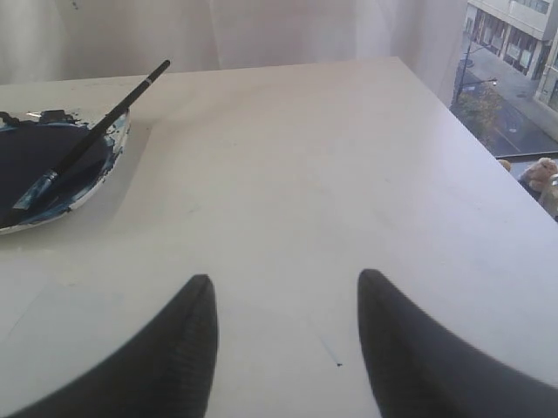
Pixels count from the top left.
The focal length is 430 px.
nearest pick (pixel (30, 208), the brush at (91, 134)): pixel (30, 208)
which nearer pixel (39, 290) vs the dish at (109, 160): pixel (39, 290)
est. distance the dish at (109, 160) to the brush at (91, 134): 5.4 centimeters
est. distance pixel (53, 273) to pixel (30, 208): 8.2 centimeters
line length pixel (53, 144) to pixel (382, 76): 46.6 centimeters
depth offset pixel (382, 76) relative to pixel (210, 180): 21.6 centimeters
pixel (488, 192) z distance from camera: 41.1 centimeters
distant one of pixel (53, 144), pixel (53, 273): pixel (53, 144)
